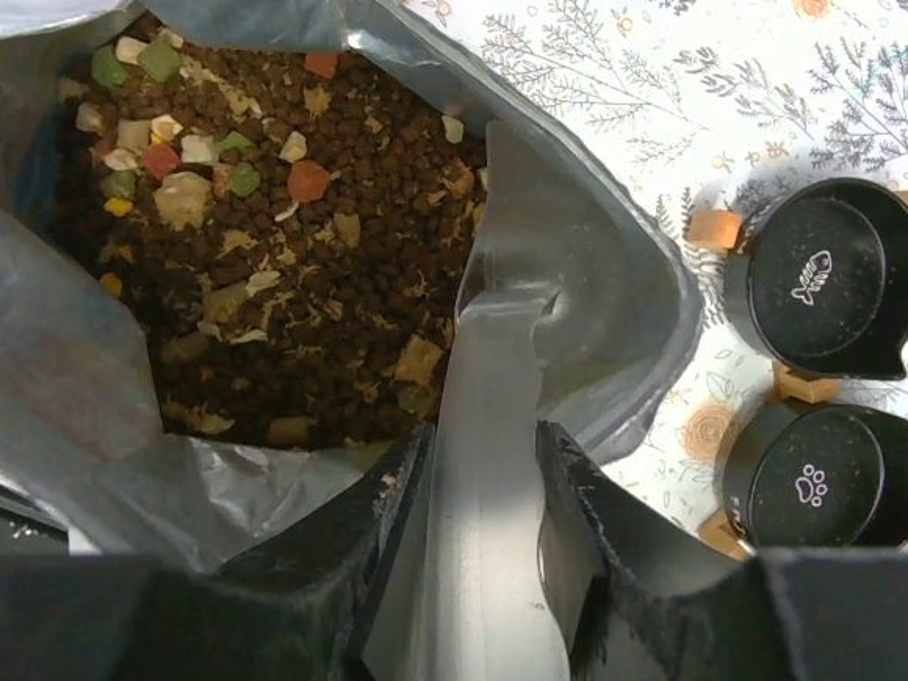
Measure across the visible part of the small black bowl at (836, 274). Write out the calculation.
Real size ~ 12.6 cm
Opposite edges: (786, 365), (889, 189)
Size in pixels = sqrt((889 - 786)**2 + (365 - 189)**2) = 204 px
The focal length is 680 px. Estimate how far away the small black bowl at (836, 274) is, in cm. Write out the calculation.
Distance from the camera = focal length * real size / size in pixels = 680 * 12.6 / 204 = 42.0 cm
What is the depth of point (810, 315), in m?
0.457
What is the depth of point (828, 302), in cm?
45.8
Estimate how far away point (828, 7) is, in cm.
45.2
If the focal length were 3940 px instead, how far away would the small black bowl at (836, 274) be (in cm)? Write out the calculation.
Distance from the camera = focal length * real size / size in pixels = 3940 * 12.6 / 204 = 243.4 cm
